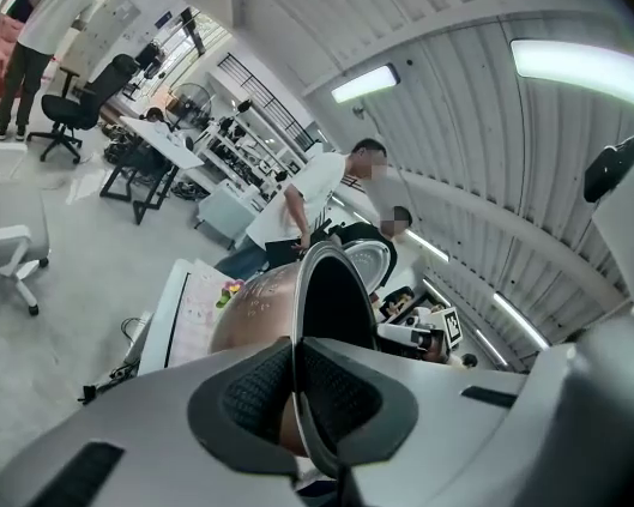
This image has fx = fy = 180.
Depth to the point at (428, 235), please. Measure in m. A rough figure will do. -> 3.9 m
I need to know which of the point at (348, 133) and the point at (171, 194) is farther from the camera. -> The point at (348, 133)
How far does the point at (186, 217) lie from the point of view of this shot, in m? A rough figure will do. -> 1.9 m
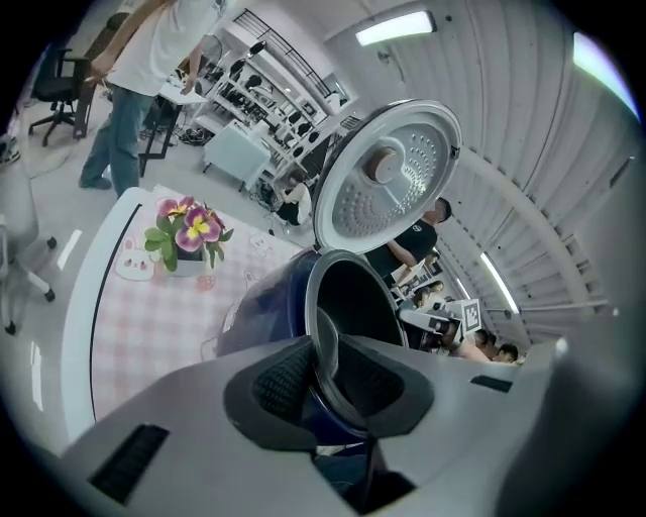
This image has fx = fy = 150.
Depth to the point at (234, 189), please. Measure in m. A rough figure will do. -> 1.8 m
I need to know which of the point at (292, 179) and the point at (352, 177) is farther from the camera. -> The point at (292, 179)
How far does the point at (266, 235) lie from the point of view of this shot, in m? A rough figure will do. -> 0.5 m
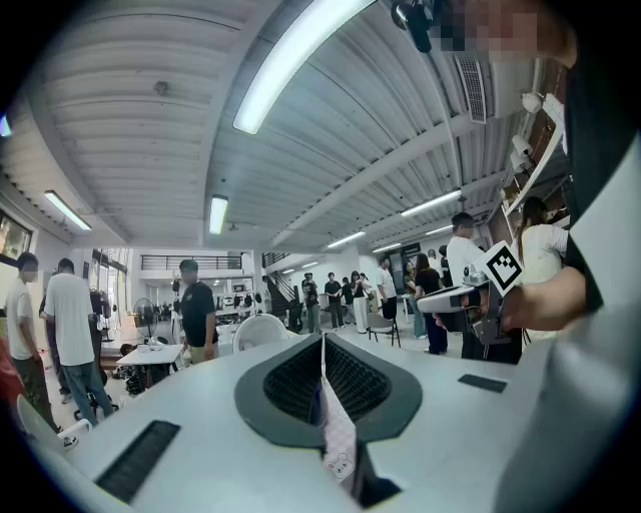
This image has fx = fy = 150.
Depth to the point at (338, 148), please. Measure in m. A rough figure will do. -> 1.6 m
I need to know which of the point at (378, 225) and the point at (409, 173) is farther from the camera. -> The point at (378, 225)
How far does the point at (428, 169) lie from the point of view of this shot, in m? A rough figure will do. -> 1.9 m
